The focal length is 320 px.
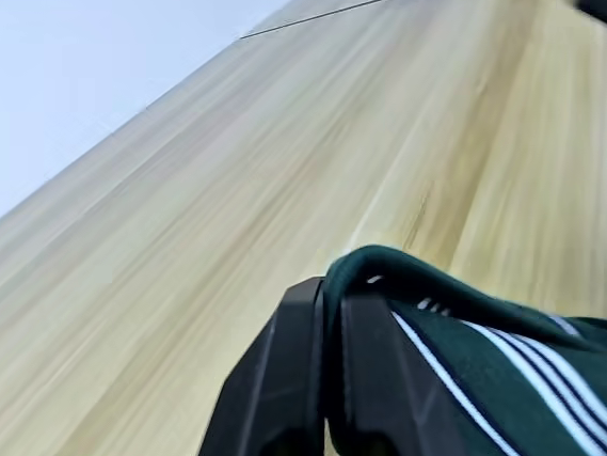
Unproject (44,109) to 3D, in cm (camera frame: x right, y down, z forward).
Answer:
(-48.3, -21.9, 64.7)

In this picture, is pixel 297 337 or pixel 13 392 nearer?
pixel 297 337

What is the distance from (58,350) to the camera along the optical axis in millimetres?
319

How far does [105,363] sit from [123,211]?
251 millimetres

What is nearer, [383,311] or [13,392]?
[383,311]

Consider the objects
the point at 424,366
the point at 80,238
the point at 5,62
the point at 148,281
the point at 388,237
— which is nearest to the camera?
the point at 424,366

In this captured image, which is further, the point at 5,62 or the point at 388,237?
the point at 5,62

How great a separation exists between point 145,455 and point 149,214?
0.307 m

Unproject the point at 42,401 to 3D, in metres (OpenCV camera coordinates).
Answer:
(-0.225, 0.149, 0.279)

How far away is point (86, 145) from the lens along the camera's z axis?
719 millimetres

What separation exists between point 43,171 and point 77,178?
0.285 feet

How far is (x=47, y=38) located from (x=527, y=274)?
2.725 ft

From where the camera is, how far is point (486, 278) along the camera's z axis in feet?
0.685

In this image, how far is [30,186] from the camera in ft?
2.136

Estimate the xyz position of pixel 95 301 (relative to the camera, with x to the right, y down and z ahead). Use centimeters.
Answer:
(-22.1, 7.9, 35.3)

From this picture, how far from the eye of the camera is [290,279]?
276 millimetres

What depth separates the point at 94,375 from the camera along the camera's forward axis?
279 millimetres

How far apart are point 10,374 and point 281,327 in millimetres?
397

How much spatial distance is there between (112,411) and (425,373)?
27.7 centimetres

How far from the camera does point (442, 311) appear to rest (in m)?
0.098

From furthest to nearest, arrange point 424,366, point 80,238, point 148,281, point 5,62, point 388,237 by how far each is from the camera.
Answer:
1. point 5,62
2. point 80,238
3. point 148,281
4. point 388,237
5. point 424,366

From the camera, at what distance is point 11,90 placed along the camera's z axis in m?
0.602

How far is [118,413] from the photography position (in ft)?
0.796
